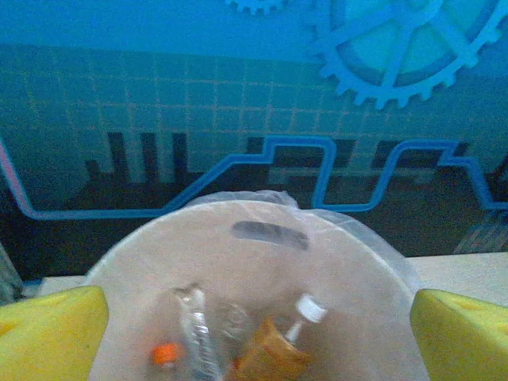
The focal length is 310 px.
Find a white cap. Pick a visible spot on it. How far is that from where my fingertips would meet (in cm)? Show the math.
Where the fingertips would meet: pixel (258, 303), depth ≈ 9.3 cm
White cap: pixel (307, 307), depth ≈ 33.9 cm
Forward = object depth − fingertip depth = 33.9 − 9.3 = 24.6 cm
Right of the fingertips ≈ 5.8 cm
Down from the fingertips ≈ 9.5 cm
Straight-line distance = √(forward² + right² + down²) = √(24.6² + 5.8² + 9.5²) = 27.0 cm
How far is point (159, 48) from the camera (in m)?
0.366
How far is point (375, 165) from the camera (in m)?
0.525
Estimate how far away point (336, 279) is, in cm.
32.1
